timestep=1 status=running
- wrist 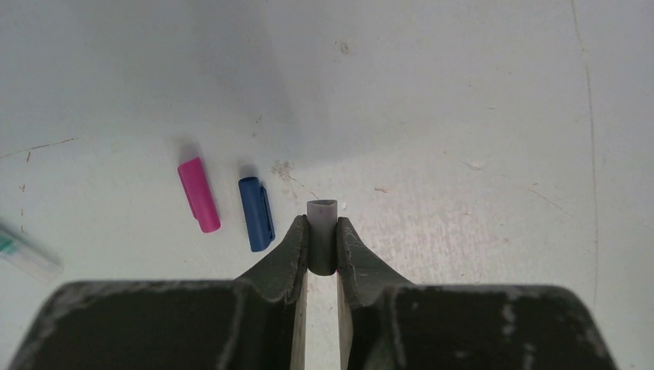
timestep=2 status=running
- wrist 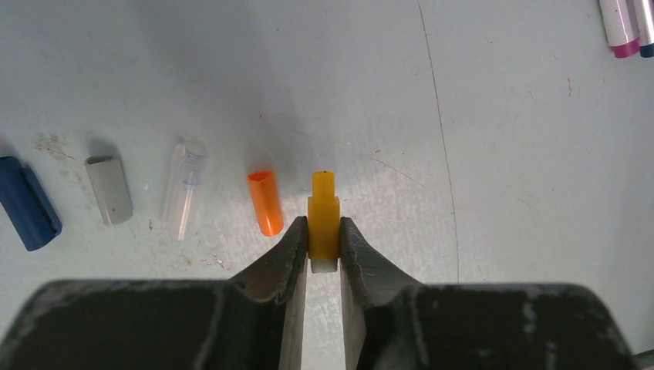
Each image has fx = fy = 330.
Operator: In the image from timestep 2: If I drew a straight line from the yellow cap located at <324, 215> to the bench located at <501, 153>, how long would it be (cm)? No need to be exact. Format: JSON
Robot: {"answer_cm": 10}
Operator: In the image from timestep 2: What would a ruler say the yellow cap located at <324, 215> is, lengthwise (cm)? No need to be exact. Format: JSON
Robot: {"answer_cm": 4}
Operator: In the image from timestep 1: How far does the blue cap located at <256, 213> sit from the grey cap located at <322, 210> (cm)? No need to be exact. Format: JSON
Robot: {"answer_cm": 6}
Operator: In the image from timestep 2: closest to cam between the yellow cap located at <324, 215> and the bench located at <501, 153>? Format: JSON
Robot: {"answer": "yellow cap"}
